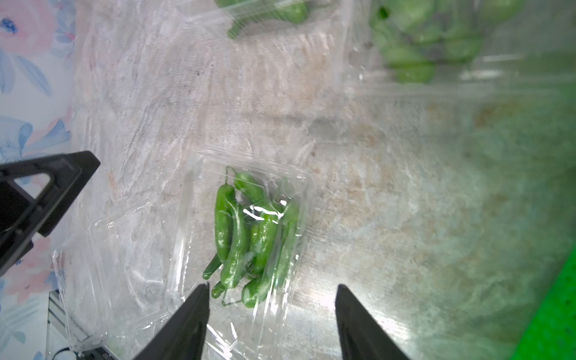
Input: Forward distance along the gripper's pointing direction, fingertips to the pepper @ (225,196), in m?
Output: 0.125 m more.
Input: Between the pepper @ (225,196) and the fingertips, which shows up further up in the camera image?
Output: The pepper @ (225,196) is further up in the camera image.
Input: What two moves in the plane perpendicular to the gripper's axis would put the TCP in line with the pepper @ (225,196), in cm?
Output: The gripper should go 5.9 cm to the left and 2.5 cm down.
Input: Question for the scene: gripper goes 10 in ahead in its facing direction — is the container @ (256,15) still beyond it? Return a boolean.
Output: false
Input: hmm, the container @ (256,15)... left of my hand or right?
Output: It's left for the container @ (256,15).
